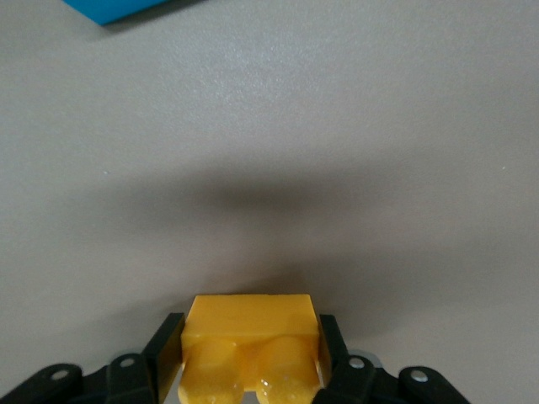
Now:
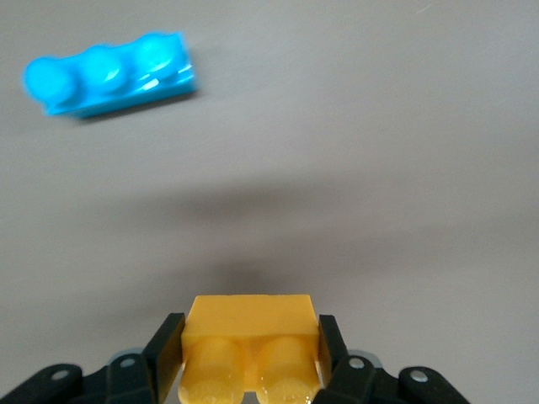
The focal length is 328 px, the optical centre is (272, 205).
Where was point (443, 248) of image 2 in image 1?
out of view
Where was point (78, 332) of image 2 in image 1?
hidden
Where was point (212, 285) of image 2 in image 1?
[323, 289]
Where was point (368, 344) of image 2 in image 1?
out of view
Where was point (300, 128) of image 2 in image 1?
[466, 13]
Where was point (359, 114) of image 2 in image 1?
out of view
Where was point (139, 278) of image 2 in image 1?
[210, 284]
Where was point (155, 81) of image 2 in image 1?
out of view
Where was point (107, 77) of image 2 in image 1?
out of view
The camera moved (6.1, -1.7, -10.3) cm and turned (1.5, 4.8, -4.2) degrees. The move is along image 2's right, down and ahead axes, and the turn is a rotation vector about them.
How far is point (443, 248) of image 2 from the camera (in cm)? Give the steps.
In image 1: out of view, so can't triangulate
Depth ~ 30.0 cm
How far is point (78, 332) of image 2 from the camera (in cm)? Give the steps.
In image 1: hidden, so can't triangulate
Depth ~ 27.4 cm
